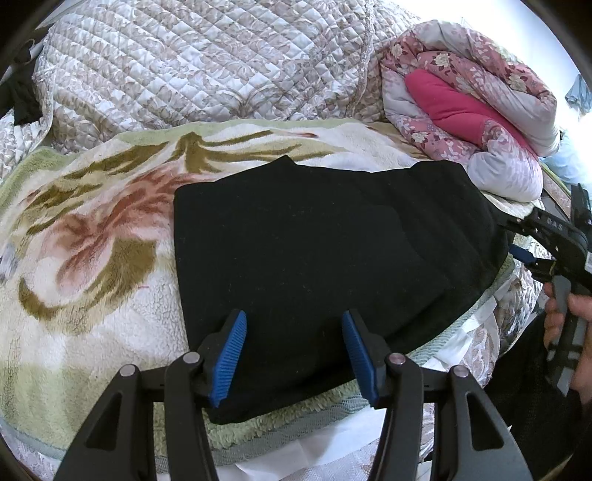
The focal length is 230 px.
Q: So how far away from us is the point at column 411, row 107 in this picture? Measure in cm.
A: Close to 44 centimetres.
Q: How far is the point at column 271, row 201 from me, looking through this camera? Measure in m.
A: Estimated at 0.19 metres.
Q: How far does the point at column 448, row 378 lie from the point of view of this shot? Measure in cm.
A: About 6 centimetres.
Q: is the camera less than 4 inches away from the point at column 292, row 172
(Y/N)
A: N.
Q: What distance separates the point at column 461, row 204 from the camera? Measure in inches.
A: That's 9 inches.
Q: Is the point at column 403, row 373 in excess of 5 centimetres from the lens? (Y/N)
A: Y.
